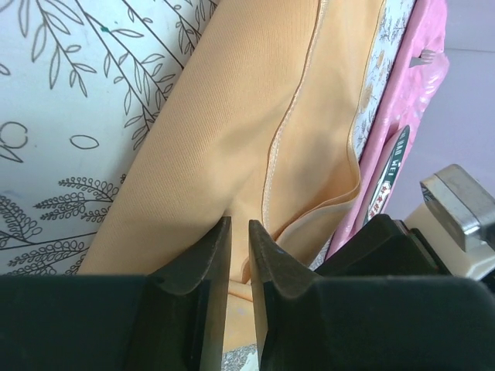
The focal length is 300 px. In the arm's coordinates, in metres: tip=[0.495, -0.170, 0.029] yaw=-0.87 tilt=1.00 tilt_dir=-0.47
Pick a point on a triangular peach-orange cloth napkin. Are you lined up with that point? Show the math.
Triangular peach-orange cloth napkin: at (250, 141)
Where the gripper would land if it went straight down: (227, 220)
Error right in the picture ≈ 0.014 m
Error up in the picture ≈ 0.039 m
Picture right, in the arm's axes = (cos(yaw), sin(yaw)) = (cos(-0.87), sin(-0.87)) = (0.645, -0.764)
Picture up, in the arm's axes = (-sin(yaw), cos(yaw)) = (0.764, 0.645)
Move = error right · picture right + error up · picture up = 0.014 · (0.645, -0.764) + 0.039 · (0.764, 0.645) = (0.039, 0.014) m
Goal = tip + move = (0.495, -0.170) + (0.039, 0.014) = (0.534, -0.156) m
Distance to move = √(0.039² + 0.014²) = 0.041 m
Lined up (within 0.02 m)? 0.041 ≥ 0.02, so no
